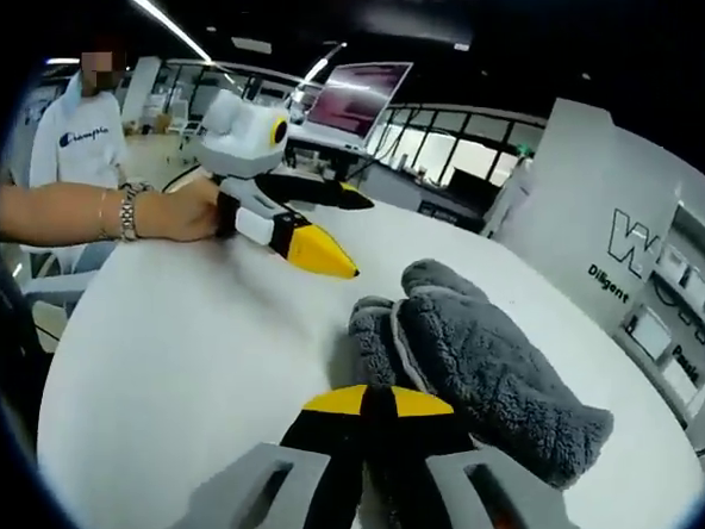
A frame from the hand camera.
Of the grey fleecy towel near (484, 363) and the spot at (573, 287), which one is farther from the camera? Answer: spot at (573, 287)
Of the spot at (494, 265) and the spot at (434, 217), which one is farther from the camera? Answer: spot at (434, 217)
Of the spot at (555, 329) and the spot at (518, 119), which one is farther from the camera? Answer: spot at (518, 119)
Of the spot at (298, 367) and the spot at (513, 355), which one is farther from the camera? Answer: spot at (298, 367)
